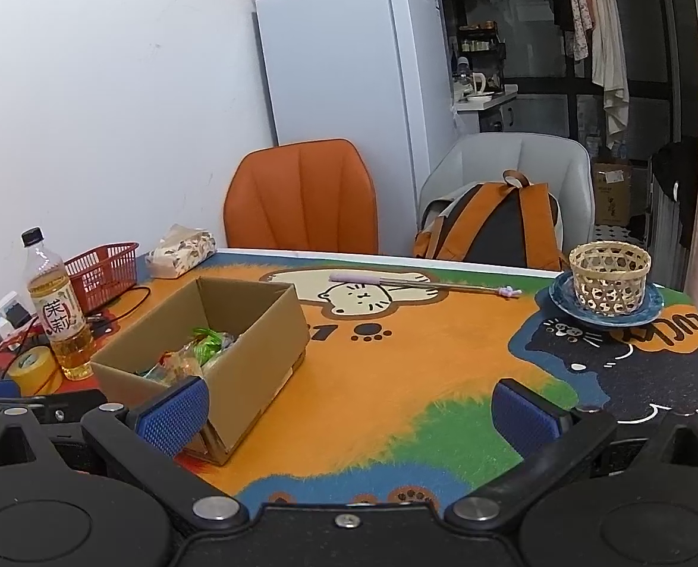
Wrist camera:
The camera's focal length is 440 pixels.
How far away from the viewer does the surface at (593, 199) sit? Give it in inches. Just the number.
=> 33.8
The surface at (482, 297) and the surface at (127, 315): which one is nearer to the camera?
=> surface at (482, 297)
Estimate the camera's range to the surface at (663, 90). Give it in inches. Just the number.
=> 92.7
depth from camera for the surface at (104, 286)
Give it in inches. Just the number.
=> 30.5
